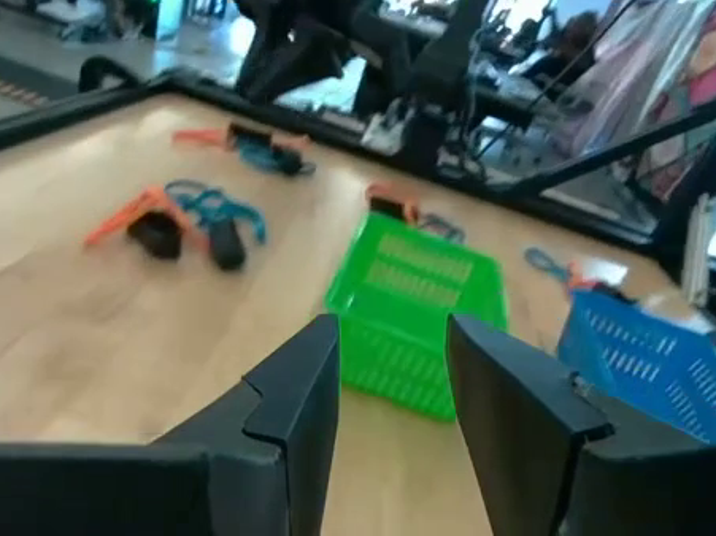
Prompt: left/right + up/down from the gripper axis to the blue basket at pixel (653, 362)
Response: Right: 23.8 cm / down: 16.7 cm

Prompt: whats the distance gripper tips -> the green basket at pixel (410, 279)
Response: Approx. 31.4 cm

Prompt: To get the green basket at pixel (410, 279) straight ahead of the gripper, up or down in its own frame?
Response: Down

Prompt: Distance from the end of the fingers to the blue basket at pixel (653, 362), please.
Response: Approx. 39.2 cm

